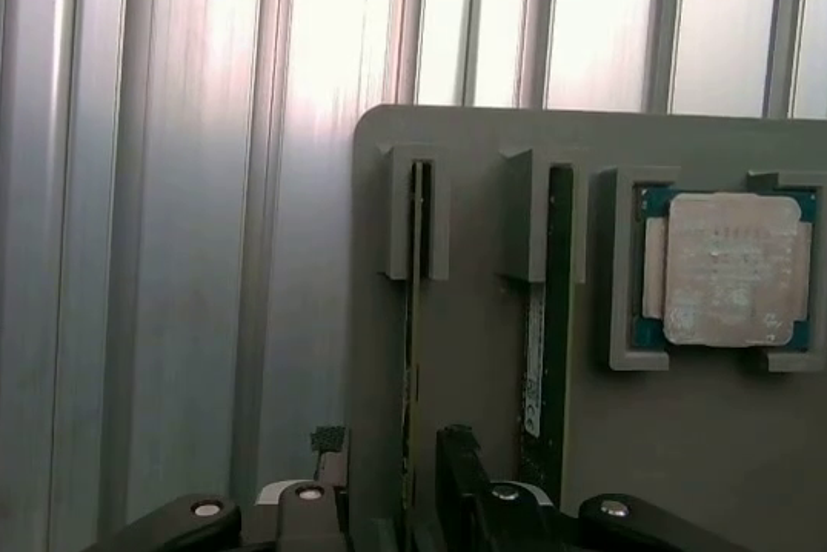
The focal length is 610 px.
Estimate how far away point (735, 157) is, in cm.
18.3
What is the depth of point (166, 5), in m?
0.181
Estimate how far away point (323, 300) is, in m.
0.184
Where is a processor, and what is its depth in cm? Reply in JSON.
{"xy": [729, 272], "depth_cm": 16.9}
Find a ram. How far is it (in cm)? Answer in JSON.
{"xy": [411, 342], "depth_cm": 16.4}
